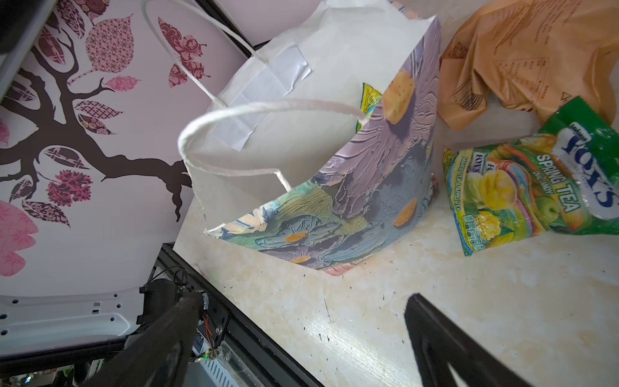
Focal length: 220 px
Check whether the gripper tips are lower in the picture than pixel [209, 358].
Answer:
No
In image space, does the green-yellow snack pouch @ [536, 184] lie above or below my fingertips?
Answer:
Above
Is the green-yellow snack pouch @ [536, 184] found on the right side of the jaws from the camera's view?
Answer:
Yes
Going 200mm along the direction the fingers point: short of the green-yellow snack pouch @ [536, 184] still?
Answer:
No
